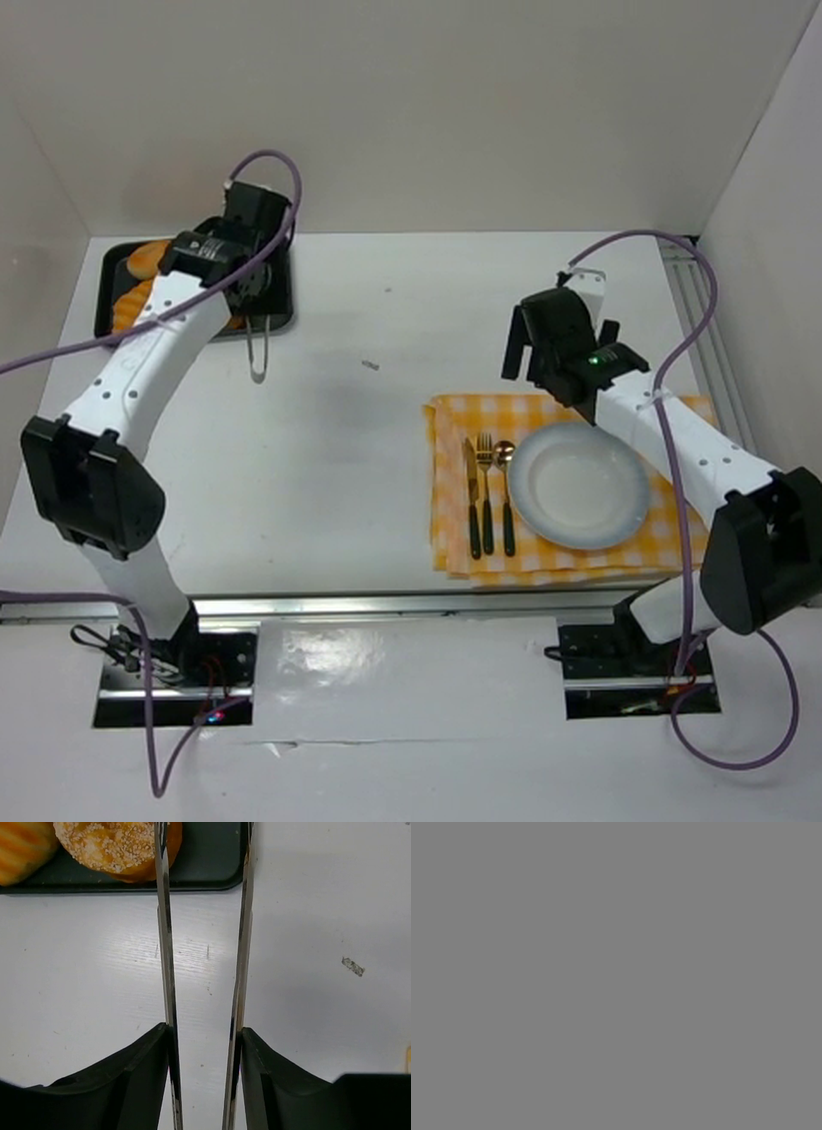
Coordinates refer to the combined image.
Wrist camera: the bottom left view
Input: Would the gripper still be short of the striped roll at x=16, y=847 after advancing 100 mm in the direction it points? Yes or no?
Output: Yes.
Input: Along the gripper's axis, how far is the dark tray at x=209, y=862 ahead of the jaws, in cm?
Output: 25.0 cm.
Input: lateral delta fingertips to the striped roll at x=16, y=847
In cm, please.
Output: Left: 21.4 cm.
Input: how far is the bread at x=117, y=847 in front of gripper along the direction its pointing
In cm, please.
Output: 19.5 cm.
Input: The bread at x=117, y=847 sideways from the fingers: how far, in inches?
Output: Left: 3.4 in.
